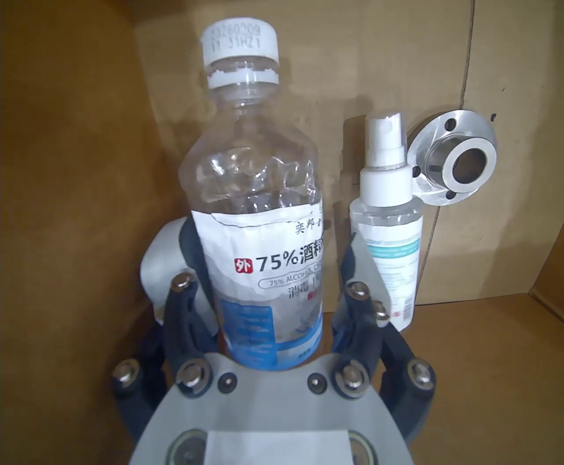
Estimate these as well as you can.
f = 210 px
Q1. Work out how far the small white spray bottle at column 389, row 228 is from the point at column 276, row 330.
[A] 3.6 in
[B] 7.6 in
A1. [A] 3.6 in

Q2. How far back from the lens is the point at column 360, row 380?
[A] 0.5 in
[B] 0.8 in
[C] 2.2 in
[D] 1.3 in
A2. [C] 2.2 in

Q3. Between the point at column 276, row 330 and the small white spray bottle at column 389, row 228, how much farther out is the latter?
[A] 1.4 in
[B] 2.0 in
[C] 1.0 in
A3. [C] 1.0 in

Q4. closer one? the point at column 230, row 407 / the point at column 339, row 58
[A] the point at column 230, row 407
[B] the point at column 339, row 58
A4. [A] the point at column 230, row 407

